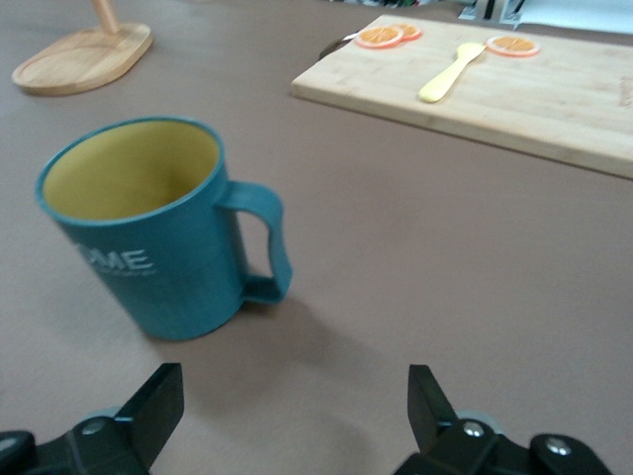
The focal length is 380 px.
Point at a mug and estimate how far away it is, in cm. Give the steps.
Pixel: (139, 192)
Endpoints: (100, 130), (242, 303)
Size in pixels = √((242 - 100)² + (303 - 130)²) = 224 px
Actual size ≈ 12.0 cm
Depth = focal length · actual size / size in pixels = 380 · 12.0 / 224 = 20.4 cm
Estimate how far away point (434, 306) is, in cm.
22.6
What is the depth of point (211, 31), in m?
0.572
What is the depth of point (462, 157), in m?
0.327
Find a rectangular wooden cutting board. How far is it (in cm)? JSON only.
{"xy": [557, 104], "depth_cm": 35.1}
